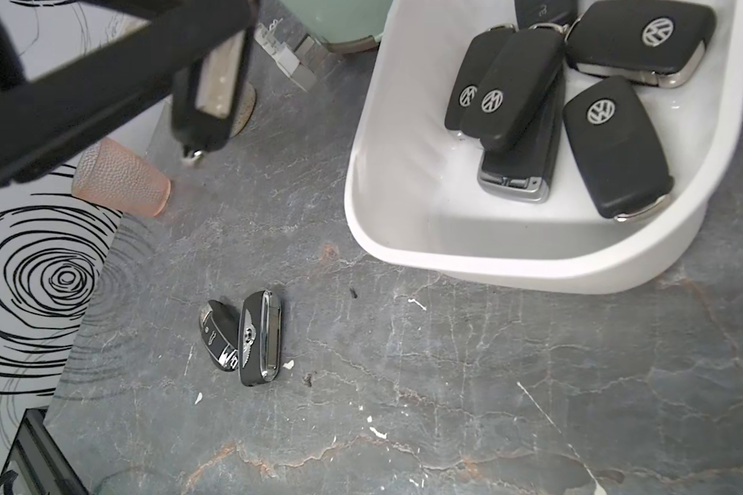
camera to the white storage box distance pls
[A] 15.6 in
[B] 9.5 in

[B]

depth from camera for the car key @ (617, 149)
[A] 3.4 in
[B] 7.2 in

[B]

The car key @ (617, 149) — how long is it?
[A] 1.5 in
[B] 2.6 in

[B]

